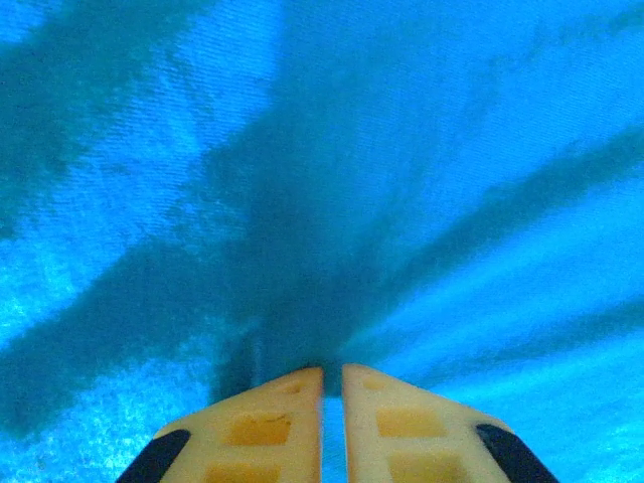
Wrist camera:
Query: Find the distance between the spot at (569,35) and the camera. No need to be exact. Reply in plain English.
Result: Roughly 81 mm from the viewpoint.
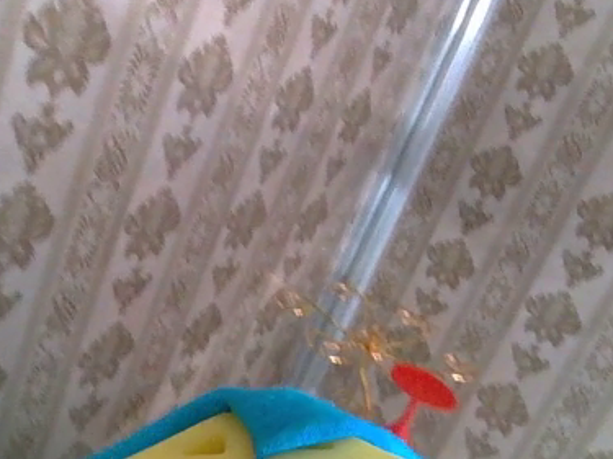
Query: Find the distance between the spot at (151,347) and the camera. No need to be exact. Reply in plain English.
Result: Roughly 629 mm from the viewpoint.
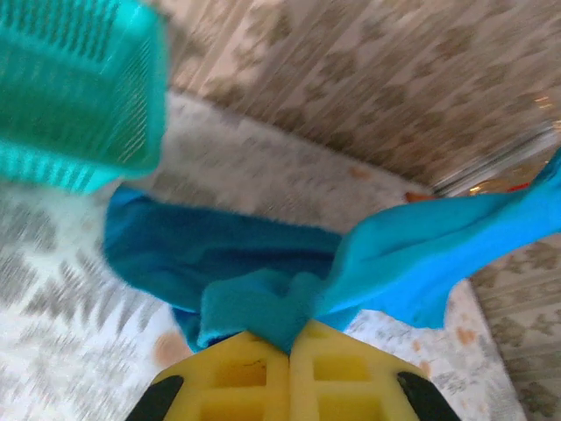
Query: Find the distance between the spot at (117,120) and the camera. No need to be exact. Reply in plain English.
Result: Roughly 408 mm from the viewpoint.
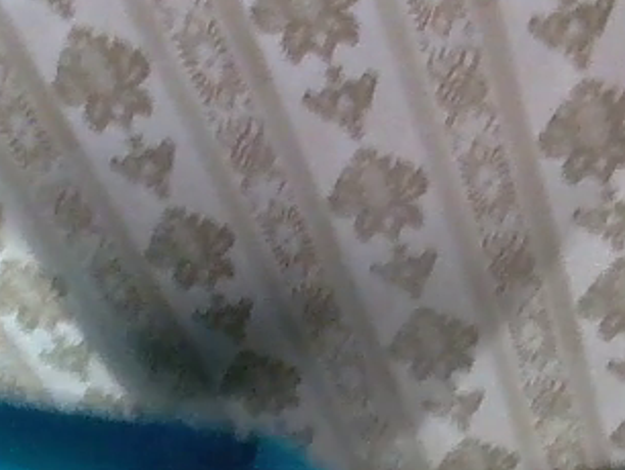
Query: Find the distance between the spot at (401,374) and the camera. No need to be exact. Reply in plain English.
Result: Roughly 619 mm from the viewpoint.
